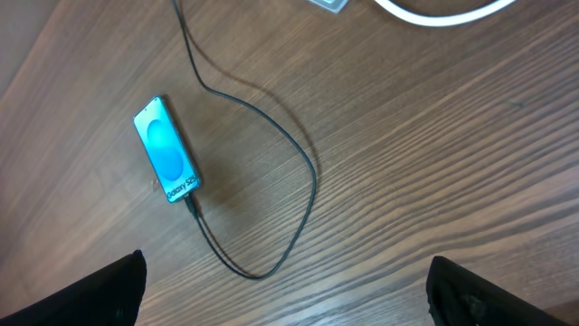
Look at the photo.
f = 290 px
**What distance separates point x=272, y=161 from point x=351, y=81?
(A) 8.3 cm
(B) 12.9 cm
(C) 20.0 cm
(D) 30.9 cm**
B

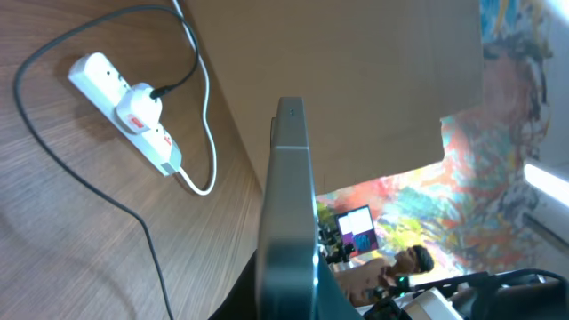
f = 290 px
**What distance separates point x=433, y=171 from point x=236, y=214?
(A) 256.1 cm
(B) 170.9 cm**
A

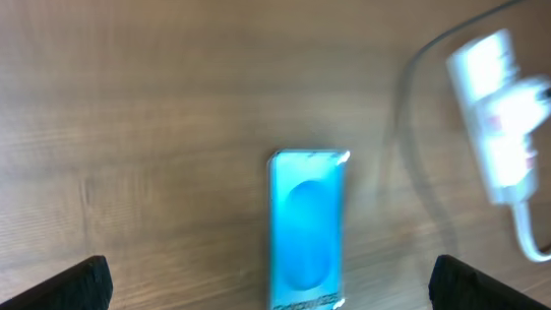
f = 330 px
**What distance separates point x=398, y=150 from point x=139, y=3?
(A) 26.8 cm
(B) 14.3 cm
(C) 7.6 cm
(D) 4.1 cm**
A

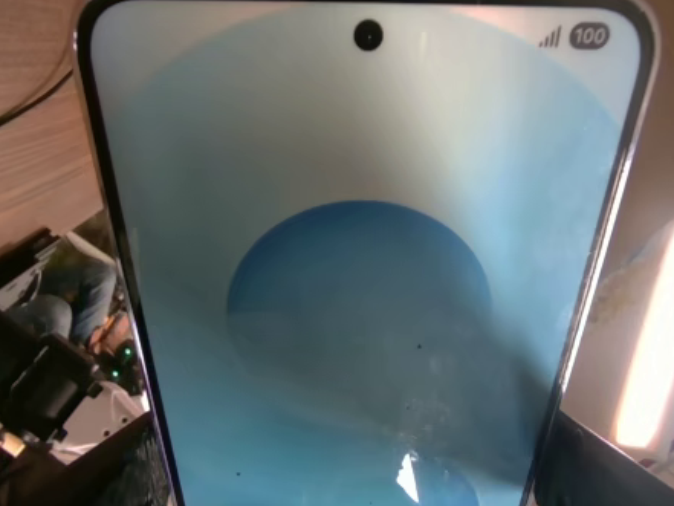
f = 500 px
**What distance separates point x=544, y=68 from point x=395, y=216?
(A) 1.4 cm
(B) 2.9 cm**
B

